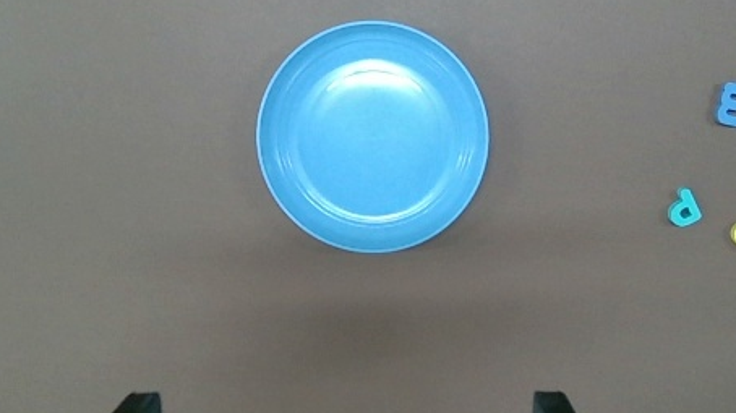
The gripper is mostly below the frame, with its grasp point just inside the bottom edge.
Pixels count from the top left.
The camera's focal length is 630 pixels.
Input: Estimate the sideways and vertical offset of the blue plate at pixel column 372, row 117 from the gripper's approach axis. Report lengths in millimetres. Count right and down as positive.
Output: [-5, -73]
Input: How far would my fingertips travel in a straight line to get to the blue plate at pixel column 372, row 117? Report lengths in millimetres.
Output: 399
